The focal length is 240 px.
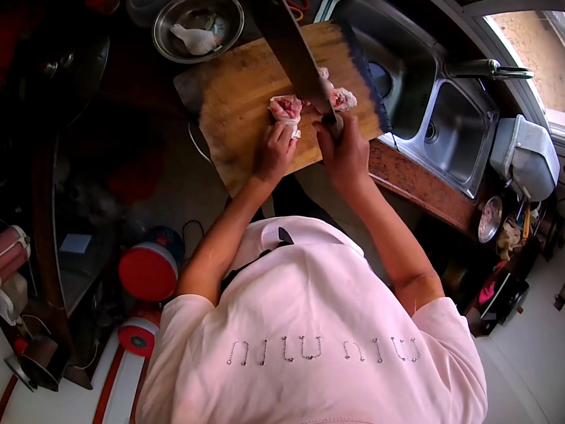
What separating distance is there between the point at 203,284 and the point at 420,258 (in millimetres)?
346

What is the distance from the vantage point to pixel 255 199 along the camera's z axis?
1.477ft

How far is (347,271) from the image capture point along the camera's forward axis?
0.923 ft

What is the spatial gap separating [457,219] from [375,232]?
60.6cm

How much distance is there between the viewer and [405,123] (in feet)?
2.479

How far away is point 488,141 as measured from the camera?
644mm

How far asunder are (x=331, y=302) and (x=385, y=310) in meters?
0.060

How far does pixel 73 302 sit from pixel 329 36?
141.5 cm

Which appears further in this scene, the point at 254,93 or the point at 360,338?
the point at 254,93

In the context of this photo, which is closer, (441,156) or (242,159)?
(242,159)

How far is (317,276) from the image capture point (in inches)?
11.10

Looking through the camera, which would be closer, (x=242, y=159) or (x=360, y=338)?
(x=360, y=338)

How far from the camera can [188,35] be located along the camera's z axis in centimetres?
38.8

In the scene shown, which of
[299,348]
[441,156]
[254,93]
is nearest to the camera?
[299,348]

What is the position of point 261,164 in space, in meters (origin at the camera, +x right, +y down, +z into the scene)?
(-0.041, -0.094, 0.469)

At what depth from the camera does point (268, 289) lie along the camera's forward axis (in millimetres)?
264

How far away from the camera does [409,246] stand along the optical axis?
0.355 m

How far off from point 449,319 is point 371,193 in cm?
21.8

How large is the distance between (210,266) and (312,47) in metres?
0.491

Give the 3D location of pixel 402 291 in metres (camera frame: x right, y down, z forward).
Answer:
(0.212, 0.134, 0.368)

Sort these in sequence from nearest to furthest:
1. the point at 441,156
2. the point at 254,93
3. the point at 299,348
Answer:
the point at 299,348 → the point at 254,93 → the point at 441,156

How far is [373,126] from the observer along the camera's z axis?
0.540 meters

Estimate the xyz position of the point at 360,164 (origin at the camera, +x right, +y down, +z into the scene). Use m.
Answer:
(0.110, -0.066, 0.323)
